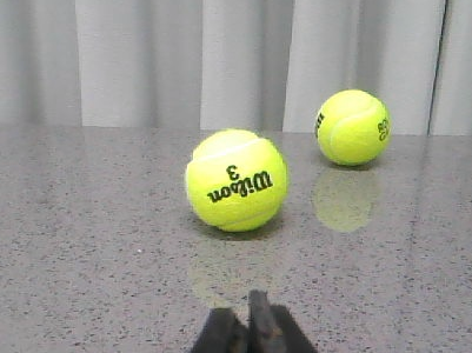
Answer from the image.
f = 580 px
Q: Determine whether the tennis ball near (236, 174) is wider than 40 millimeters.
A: yes
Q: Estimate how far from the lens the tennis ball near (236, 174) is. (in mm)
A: 369
